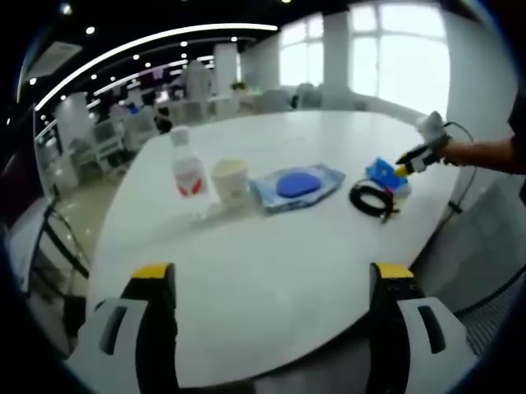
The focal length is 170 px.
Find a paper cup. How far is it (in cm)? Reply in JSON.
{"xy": [228, 172], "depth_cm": 30.0}
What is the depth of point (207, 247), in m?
0.268
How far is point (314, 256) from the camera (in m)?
0.252
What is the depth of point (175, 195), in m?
0.387
